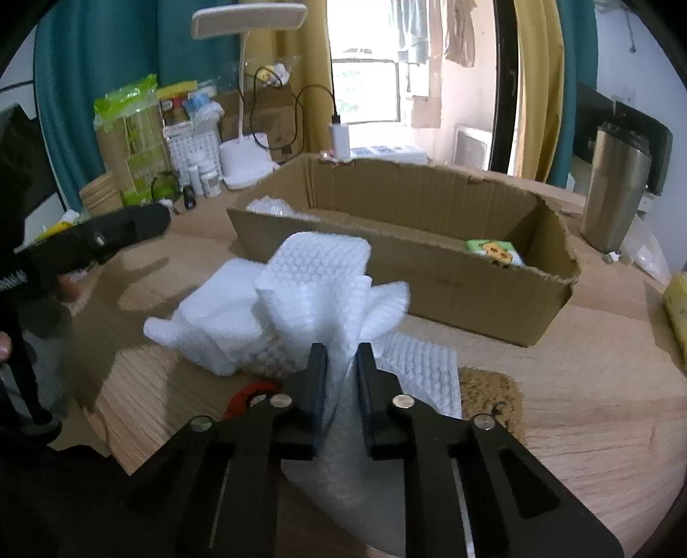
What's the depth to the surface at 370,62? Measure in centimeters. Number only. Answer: 169.2
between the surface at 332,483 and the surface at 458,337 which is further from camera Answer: surface at 458,337
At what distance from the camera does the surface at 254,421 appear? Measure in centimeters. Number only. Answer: 6.5
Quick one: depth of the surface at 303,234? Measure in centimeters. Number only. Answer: 15.5
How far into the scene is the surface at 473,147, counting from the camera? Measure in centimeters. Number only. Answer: 193.4
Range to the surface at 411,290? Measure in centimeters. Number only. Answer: 16.5
